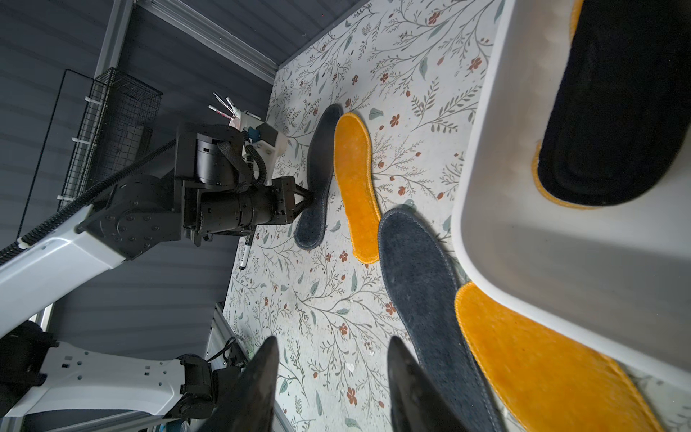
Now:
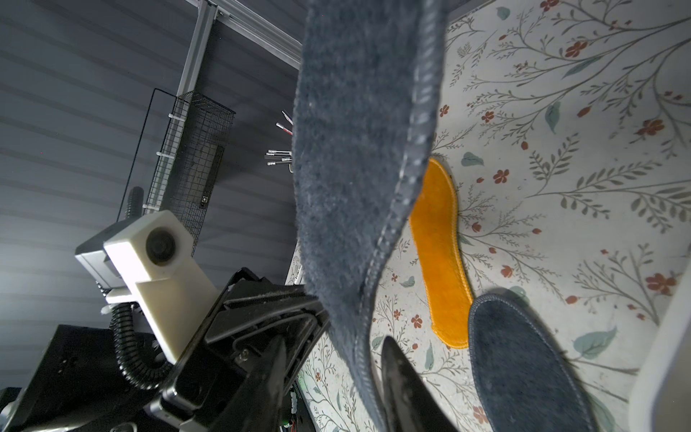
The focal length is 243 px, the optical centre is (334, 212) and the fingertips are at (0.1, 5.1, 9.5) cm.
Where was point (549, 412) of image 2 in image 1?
[429, 280]
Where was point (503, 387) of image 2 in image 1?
[402, 276]
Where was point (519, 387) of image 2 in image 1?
[412, 271]
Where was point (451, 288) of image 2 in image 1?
[366, 216]
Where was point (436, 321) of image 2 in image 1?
[356, 246]
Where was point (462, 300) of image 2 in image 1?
[374, 223]
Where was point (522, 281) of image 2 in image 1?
[411, 194]
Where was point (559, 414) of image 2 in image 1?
[436, 278]
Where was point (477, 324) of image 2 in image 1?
[383, 236]
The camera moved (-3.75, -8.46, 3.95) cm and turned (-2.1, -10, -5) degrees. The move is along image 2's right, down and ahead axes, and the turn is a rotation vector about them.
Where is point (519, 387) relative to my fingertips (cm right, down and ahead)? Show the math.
In image 1: (412, 271)
Lens distortion: small
Corrected for the turn = (412, 271) rotated by (2.1, 10, 5) degrees = (455, 275)
Disparity in y = 275 - 387 = -112 px
Pixels from centre = 275 - 212 = 63 px
Depth = (focal length * move down - pixels from centre * move ahead) / disparity = (243 * (-8.46) - 63 * 3.95) / (-112) = (-2055.78 - 248.85) / (-112) = -2304.63 / (-112) = 20.6 cm
Right of the camera: about 15.8 cm
Down from the camera: about 13.9 cm
From the fingertips = (right, down, depth) - fingertips = (15.8, 13.9, 20.6) - (0.1, 5.1, 9.5) = (15.7, 8.8, 11.1) cm
Between the fingers? no
